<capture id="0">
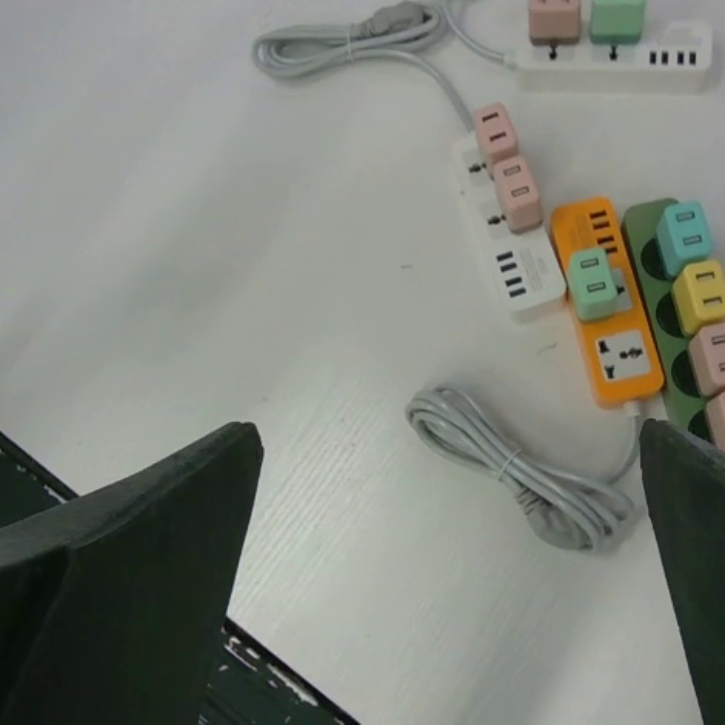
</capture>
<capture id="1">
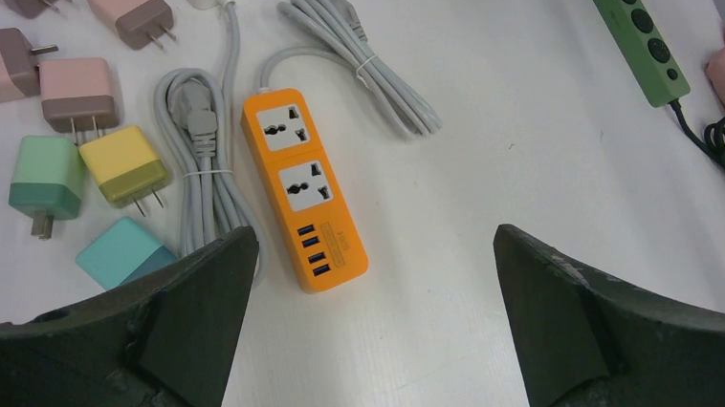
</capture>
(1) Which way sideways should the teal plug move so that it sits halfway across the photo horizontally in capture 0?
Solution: left
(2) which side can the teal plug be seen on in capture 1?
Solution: left
